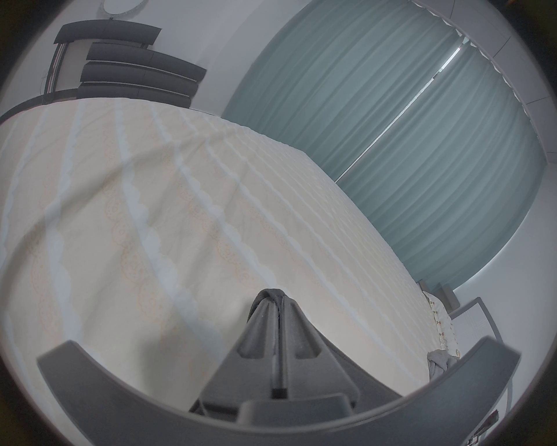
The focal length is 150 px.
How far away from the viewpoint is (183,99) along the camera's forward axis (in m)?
1.18

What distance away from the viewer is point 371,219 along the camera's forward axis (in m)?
1.19

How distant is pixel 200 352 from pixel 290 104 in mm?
1735

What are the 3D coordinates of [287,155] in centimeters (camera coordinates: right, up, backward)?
(3.9, 28.0, -59.2)

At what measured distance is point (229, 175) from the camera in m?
0.23

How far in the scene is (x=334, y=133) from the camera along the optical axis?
3.762 feet

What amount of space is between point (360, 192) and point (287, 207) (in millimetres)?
1160

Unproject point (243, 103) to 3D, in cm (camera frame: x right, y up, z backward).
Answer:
(-41.2, 144.2, -150.5)

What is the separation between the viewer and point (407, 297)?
0.45 metres

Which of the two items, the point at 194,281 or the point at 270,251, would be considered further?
the point at 270,251

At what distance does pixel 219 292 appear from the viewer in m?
0.11

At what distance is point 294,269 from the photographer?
0.18 meters

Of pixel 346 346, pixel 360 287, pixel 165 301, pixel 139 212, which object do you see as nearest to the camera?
pixel 165 301

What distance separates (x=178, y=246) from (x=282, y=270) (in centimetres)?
11.1

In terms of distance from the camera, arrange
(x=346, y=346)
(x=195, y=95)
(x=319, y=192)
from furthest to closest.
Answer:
(x=195, y=95), (x=319, y=192), (x=346, y=346)

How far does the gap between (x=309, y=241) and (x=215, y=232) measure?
0.15m

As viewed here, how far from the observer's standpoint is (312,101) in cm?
114.7

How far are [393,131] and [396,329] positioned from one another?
1.35 meters

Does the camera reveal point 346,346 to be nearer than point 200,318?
No

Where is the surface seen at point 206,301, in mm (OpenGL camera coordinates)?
(-53, -58, -99)

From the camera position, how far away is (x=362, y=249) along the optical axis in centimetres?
40.7
